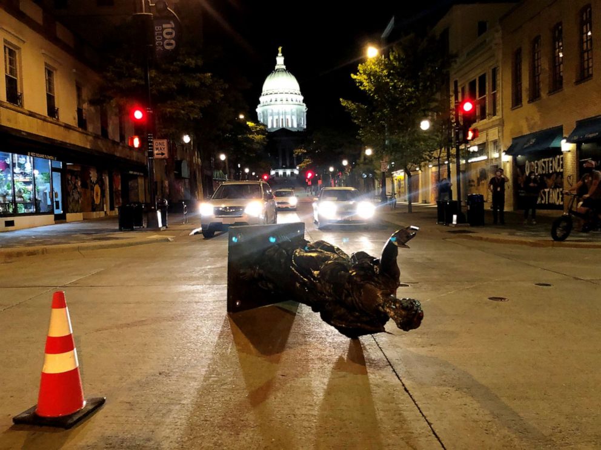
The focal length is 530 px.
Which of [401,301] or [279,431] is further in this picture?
[401,301]

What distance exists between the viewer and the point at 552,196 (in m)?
22.3

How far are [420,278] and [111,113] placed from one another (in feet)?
89.0

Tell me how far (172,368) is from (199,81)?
24.2m

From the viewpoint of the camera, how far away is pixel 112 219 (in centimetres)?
2725

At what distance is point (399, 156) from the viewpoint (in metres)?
27.9

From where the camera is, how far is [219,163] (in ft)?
216

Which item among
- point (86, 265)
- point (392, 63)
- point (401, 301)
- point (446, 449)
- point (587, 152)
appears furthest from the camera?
point (392, 63)

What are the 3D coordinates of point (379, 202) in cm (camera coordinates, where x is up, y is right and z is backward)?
(173, 620, -4147)

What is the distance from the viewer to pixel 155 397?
4051mm

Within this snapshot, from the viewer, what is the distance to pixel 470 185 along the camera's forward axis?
3241cm

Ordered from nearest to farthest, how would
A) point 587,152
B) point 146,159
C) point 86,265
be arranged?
point 86,265
point 587,152
point 146,159

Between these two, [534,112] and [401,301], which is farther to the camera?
[534,112]

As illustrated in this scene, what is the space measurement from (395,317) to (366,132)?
26711 mm

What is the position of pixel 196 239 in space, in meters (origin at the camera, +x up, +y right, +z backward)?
(-0.47, -3.30, -16.78)

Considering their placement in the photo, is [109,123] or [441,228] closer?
[441,228]

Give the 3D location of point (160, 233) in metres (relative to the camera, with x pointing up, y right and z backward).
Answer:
(-0.30, -4.85, -18.28)

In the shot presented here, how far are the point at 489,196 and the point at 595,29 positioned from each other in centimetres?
1218

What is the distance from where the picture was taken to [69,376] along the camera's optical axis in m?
3.59

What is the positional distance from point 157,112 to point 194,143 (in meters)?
12.1

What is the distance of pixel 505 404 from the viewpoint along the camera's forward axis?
3.82m

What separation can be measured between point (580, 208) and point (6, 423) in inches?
532

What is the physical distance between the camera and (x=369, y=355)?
5051 millimetres
